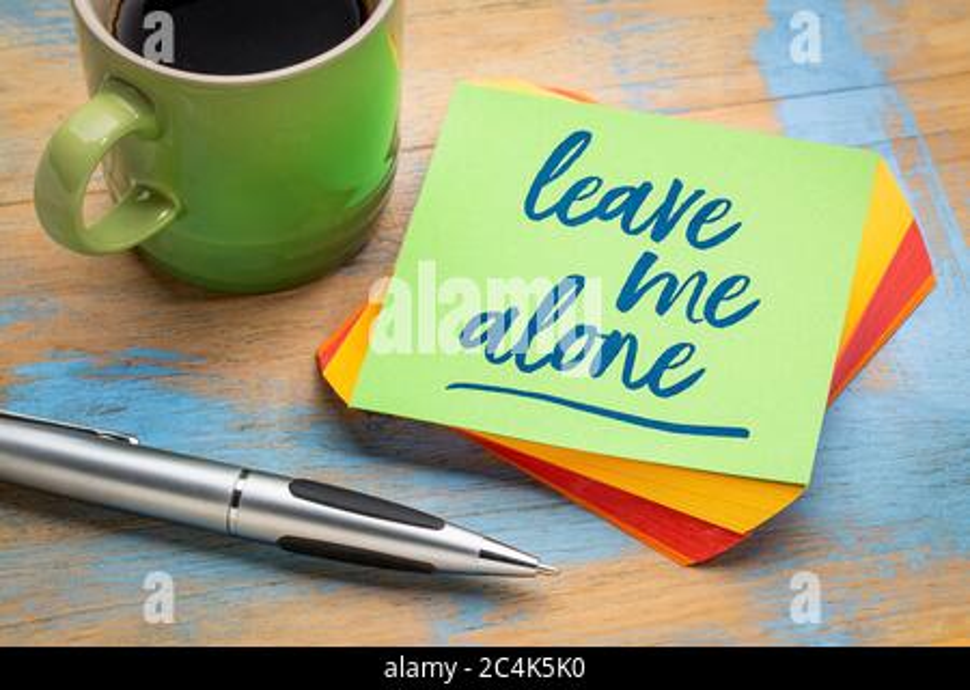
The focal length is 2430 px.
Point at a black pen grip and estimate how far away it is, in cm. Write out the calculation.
Pixel: (363, 503)
Edges: (289, 486), (442, 525)
Span in pixels = √((442 − 289)² + (525 − 486)²) = 158 px
Real span ≈ 2.7 cm
Distance = focal length × real span / span in pixels = 2430 × 2.7 / 158 = 41.5 cm
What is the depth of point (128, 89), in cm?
39.3
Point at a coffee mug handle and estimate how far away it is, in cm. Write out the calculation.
Pixel: (82, 167)
Edges: (93, 253), (108, 80)
Span in pixels = √((108 − 93)² + (253 − 80)²) = 174 px
Real span ≈ 2.8 cm
Distance = focal length × real span / span in pixels = 2430 × 2.8 / 174 = 39.1 cm
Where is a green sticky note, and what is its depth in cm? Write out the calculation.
Pixel: (624, 287)
Edges: (395, 274), (848, 296)
Span in pixels = √((848 − 395)² + (296 − 274)²) = 454 px
Real span ≈ 8.0 cm
Distance = focal length × real span / span in pixels = 2430 × 8.0 / 454 = 42.8 cm
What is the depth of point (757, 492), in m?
0.415
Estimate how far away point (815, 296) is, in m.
0.431
